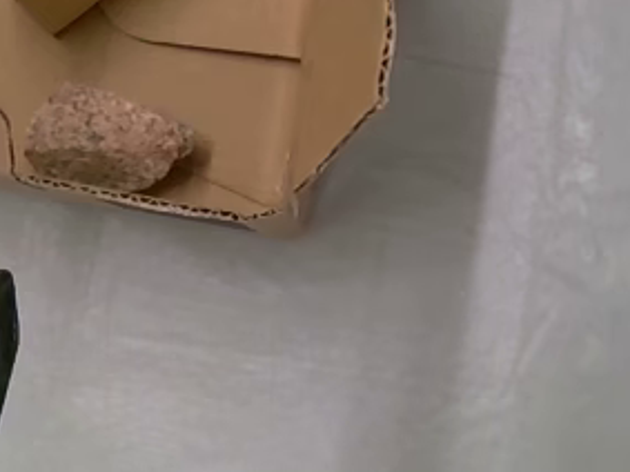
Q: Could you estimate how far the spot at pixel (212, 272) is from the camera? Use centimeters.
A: Approximately 36.9 centimeters
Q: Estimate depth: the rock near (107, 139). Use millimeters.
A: Approximately 345 millimeters
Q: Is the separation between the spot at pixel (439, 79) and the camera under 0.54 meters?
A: Yes
